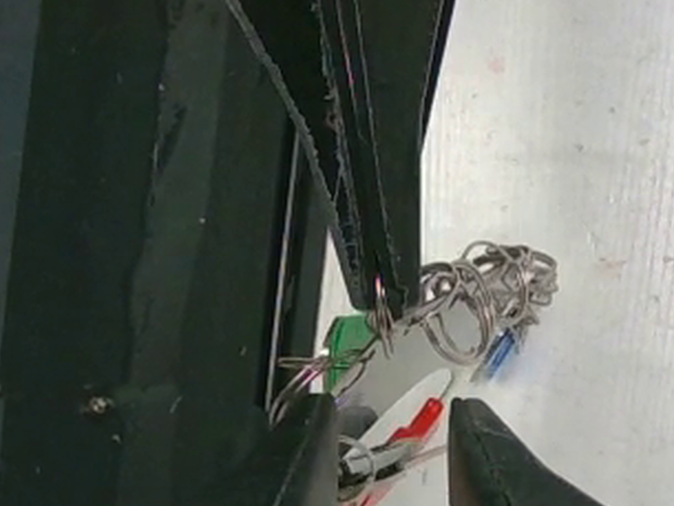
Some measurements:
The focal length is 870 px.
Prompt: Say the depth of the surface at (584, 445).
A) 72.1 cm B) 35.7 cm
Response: B

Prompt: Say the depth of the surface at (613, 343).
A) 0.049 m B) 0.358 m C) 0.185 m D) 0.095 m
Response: B

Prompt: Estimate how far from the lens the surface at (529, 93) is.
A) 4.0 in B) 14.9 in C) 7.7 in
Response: B

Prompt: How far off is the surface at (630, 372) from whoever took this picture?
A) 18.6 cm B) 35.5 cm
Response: B

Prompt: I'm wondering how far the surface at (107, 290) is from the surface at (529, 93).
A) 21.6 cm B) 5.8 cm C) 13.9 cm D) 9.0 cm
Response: A

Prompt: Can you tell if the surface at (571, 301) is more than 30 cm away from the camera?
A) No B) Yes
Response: B

